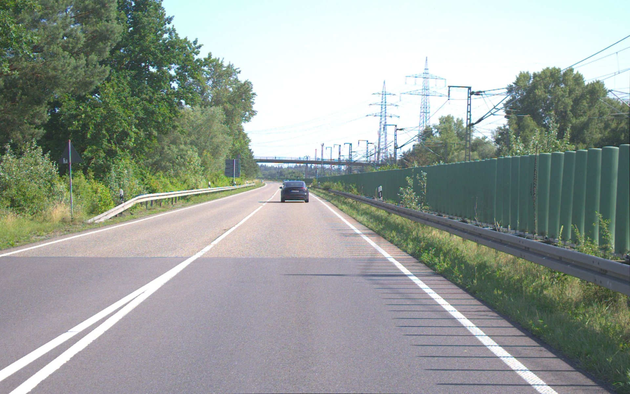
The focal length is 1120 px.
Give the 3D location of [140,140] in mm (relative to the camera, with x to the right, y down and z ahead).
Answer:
(-8854, -2684, 57678)

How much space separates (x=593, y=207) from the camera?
14051 millimetres

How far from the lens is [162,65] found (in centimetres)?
6004

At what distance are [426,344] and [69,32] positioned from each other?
2632 cm

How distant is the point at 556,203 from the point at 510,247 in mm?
1607

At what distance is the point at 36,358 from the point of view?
943 centimetres

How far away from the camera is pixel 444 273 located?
1805 cm

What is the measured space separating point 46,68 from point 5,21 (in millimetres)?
3584

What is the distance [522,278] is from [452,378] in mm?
7450

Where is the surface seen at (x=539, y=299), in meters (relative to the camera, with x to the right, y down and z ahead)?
(2.62, 1.22, 12.99)

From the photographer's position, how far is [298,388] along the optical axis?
8.23 metres

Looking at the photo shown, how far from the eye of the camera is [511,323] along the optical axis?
1202 cm

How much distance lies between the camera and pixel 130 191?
4838 cm

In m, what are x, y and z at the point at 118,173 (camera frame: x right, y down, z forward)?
(-9.81, -0.98, 56.64)

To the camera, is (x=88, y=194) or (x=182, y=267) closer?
(x=182, y=267)

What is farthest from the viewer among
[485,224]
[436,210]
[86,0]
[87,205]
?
[87,205]

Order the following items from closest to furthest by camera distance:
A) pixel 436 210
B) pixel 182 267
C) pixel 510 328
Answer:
1. pixel 510 328
2. pixel 182 267
3. pixel 436 210

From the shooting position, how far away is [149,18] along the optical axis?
194 feet

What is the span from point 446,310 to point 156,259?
8.56m

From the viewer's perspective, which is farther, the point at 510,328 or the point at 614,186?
the point at 614,186

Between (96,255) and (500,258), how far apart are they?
25.4 ft

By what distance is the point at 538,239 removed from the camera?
1758cm

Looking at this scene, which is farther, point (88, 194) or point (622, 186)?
point (88, 194)
